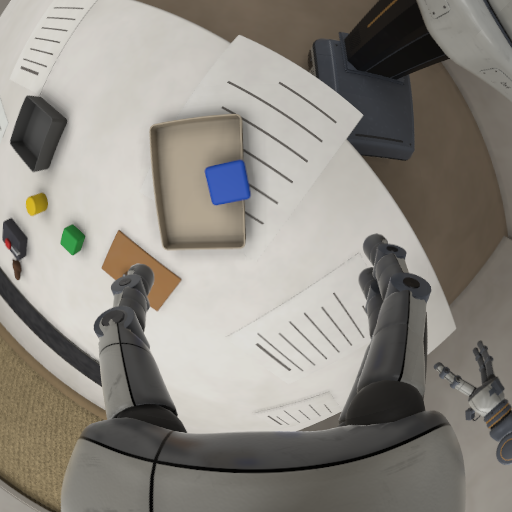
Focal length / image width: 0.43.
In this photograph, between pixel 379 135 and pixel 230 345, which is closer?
pixel 230 345

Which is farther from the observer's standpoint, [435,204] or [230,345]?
[435,204]

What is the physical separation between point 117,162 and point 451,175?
173.4cm

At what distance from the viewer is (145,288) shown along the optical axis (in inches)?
4.46

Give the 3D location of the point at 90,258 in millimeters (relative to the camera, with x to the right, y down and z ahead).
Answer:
(-388, 6, 413)

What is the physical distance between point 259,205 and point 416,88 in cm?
136.4

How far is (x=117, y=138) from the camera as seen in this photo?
1.015 feet

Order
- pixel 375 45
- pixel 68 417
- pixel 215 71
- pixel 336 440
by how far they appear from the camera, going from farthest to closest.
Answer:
pixel 68 417 > pixel 375 45 > pixel 215 71 > pixel 336 440

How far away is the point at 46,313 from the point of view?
19.81 inches

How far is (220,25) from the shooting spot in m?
0.672

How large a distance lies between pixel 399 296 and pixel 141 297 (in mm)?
113

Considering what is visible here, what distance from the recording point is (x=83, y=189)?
1.133 feet

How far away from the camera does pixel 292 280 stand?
43.4cm

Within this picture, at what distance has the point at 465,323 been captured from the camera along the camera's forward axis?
1.202 meters

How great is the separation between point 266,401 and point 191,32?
999 millimetres

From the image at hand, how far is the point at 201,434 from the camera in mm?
32

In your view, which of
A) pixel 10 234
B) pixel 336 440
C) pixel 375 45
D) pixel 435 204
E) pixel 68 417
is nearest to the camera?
pixel 336 440

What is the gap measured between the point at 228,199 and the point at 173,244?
14.6 centimetres

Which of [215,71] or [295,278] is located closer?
[215,71]

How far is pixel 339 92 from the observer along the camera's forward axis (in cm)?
64.6

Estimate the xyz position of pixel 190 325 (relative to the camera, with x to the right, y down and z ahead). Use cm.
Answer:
(-15.5, 16.5, 48.7)

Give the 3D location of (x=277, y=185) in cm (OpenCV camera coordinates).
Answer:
(3.6, -11.8, 35.4)

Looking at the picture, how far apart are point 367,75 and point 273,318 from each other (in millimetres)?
973
